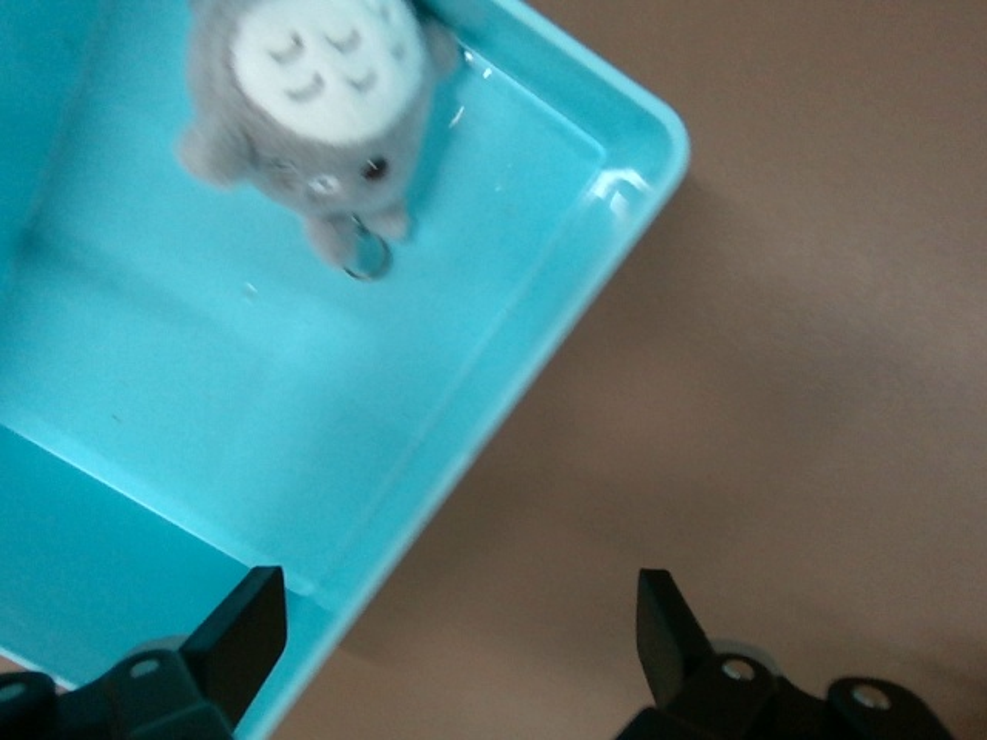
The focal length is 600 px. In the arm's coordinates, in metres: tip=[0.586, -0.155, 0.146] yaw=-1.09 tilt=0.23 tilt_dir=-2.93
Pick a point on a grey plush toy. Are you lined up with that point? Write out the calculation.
Grey plush toy: at (313, 88)
Spot straight below the gripper: (496, 407)
Offset right in the picture ≈ -0.051 m
Offset up in the picture ≈ 0.140 m
Picture right, in the arm's axes = (cos(yaw), sin(yaw)) = (cos(-1.09), sin(-1.09)) = (0.462, -0.887)
Picture up, in the arm's axes = (-sin(yaw), cos(yaw)) = (0.887, 0.462)
Move = offset right · picture right + offset up · picture up = -0.051 · (0.462, -0.887) + 0.140 · (0.887, 0.462) = (0.101, 0.110) m
Goal = tip + move = (0.586, -0.155) + (0.101, 0.110) = (0.687, -0.045) m
Length of the move = √(0.101² + 0.110²) = 0.149 m
Lined up (within 0.02 m)? 0.149 ≥ 0.02, so no
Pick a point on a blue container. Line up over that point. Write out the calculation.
Blue container: at (224, 407)
Spot straight below the gripper: (496, 407)
Offset right in the picture ≈ -0.145 m
Offset up in the picture ≈ -0.001 m
Picture right, in the arm's axes = (cos(yaw), sin(yaw)) = (cos(-1.09), sin(-1.09)) = (0.462, -0.887)
Picture up, in the arm's axes = (-sin(yaw), cos(yaw)) = (0.887, 0.462)
Move = offset right · picture right + offset up · picture up = -0.145 · (0.462, -0.887) + (-0.001) · (0.887, 0.462) = (-0.068, 0.128) m
Goal = tip + move = (0.586, -0.155) + (-0.068, 0.128) = (0.518, -0.027) m
Length of the move = √((-0.068)² + 0.128²) = 0.145 m
Lined up before moving (within 0.02 m)? 0.145 ≥ 0.02, so no
